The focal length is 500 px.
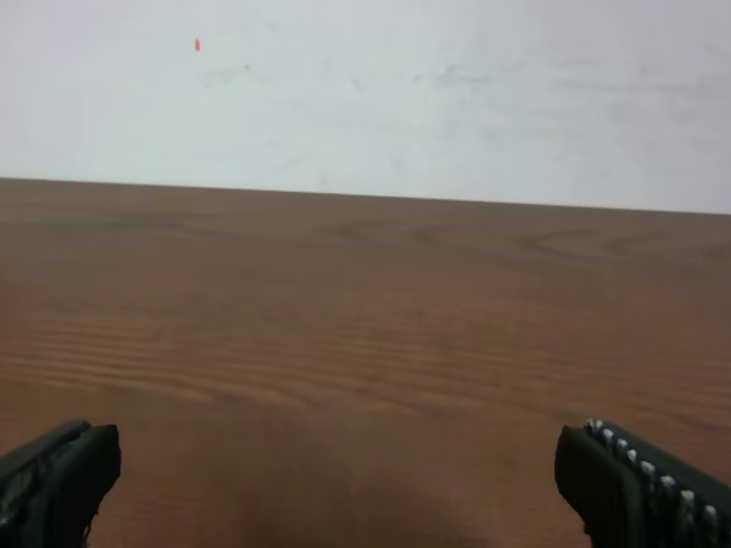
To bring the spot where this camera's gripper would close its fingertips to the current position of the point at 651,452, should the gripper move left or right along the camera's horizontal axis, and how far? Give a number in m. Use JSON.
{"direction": "right", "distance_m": 0.051}

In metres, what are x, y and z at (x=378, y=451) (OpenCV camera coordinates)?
(0.007, 0.105, 0.294)

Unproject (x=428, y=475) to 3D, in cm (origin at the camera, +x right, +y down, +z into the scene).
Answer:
(3.6, 11.5, 28.2)

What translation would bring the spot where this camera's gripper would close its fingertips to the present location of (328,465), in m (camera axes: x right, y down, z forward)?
(-0.016, 0.077, 0.189)

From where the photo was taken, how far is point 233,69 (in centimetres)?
54.9

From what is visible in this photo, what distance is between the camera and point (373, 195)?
62.0 centimetres

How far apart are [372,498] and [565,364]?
186 millimetres

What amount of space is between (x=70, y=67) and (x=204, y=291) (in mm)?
348

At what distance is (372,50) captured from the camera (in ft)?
1.764

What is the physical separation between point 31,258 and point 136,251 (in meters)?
0.097

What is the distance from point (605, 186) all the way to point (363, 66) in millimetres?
321

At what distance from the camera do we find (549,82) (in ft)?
1.803

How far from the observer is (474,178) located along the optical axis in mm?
605

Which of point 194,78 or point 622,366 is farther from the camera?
point 194,78

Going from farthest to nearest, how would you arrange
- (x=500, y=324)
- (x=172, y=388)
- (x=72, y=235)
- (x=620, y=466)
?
(x=72, y=235) > (x=500, y=324) > (x=172, y=388) > (x=620, y=466)

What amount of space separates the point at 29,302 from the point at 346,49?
15.71 inches

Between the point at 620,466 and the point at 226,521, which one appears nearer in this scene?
the point at 620,466

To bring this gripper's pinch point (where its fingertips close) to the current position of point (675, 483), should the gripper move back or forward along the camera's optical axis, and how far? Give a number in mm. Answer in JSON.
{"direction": "back", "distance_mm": 23}

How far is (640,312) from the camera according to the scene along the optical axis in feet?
1.426

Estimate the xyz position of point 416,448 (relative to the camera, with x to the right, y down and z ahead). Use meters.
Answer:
(0.030, 0.105, 0.298)

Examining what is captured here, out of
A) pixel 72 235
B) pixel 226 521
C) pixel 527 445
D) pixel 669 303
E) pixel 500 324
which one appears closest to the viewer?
pixel 226 521

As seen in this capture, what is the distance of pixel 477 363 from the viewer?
0.368 metres

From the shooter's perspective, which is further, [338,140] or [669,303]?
[338,140]

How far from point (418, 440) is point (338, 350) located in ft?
0.314

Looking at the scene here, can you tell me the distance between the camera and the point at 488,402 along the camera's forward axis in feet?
1.095

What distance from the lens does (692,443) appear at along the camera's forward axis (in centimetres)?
31.4

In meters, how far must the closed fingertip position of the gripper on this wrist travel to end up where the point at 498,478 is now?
0.222
